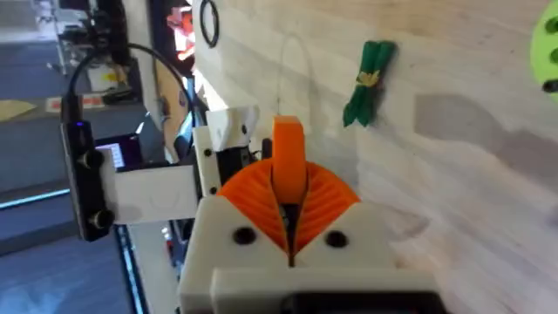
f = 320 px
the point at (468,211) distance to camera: 29.1 centimetres
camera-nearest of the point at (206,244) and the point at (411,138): the point at (206,244)
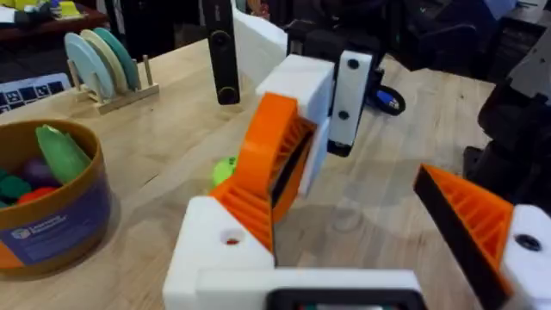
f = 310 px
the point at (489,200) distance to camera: 13.1 centimetres
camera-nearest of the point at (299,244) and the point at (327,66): the point at (327,66)
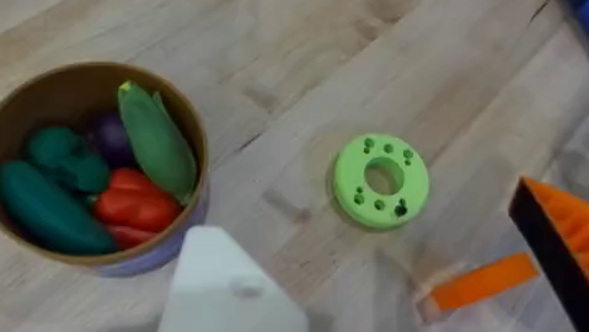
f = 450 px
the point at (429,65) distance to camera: 49.8 centimetres
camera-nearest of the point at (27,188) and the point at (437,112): the point at (27,188)
